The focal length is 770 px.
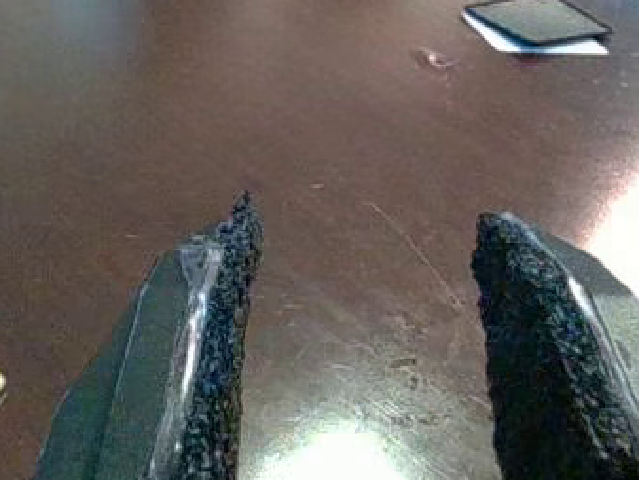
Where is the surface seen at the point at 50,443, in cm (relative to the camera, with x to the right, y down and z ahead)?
(-2.6, 1.9, 7.5)

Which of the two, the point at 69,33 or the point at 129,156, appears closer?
the point at 129,156

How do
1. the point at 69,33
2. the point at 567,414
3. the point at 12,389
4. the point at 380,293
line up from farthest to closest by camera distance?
the point at 69,33 → the point at 380,293 → the point at 12,389 → the point at 567,414

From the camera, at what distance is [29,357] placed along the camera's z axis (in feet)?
0.656

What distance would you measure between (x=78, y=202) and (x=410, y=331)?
0.118 meters

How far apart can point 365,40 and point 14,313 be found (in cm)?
27.3

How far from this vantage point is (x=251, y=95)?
34.7 centimetres

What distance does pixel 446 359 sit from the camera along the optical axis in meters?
0.232

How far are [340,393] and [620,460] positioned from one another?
0.144 meters

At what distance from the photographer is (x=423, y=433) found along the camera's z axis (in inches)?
8.18

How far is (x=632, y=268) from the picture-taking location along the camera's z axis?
292mm

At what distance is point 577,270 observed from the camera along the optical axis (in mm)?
92

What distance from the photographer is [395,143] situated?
0.337 m

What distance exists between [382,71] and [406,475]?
0.247 m

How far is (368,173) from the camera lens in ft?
1.019

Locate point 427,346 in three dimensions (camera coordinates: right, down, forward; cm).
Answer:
(3.2, 3.1, 23.5)

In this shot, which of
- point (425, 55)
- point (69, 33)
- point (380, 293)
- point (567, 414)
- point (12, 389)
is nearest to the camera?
point (567, 414)

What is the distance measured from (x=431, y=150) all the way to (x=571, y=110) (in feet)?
0.358

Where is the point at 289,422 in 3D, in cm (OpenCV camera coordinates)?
(-0.8, 4.6, 20.3)

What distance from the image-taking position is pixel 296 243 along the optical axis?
263 mm

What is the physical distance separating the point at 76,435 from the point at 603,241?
26.4cm

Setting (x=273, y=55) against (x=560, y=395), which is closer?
(x=560, y=395)
